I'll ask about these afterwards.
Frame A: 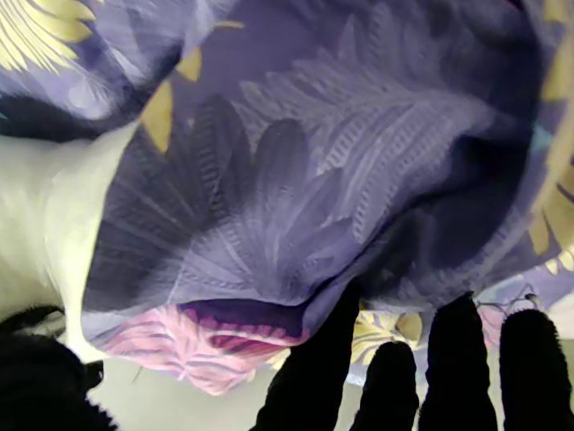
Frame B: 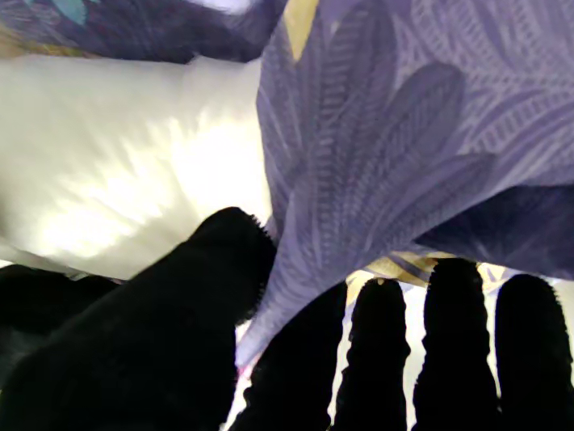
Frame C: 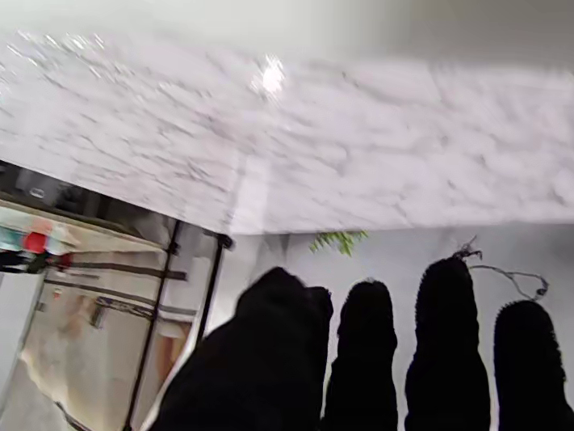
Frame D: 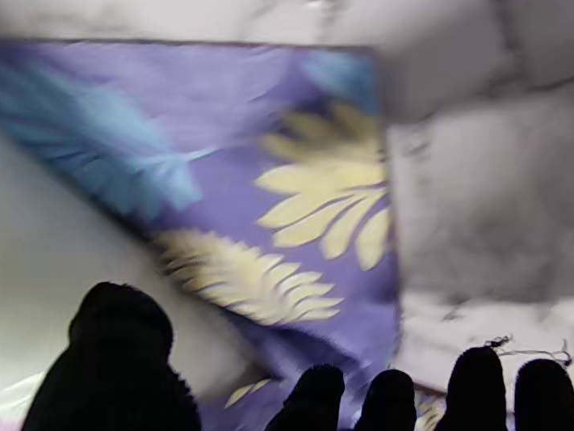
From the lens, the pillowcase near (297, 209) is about 164 mm away.
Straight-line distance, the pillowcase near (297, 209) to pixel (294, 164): 22 mm.
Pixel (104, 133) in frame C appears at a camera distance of 489 mm.
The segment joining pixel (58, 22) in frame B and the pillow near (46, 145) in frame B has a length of 64 mm.
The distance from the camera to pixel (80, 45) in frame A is 200 mm.
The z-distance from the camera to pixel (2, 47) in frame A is 209 mm.
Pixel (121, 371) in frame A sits 828 mm from the camera.
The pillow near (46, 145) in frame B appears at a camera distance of 203 mm.
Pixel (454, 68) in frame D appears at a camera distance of 100 mm.
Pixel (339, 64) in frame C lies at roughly 258 mm from the camera.
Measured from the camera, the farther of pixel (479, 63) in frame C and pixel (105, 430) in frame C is pixel (105, 430) in frame C.
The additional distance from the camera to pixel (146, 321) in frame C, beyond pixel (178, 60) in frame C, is 1200 mm.
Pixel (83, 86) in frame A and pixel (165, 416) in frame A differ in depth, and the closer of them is pixel (83, 86) in frame A.
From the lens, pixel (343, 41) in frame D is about 106 mm away.
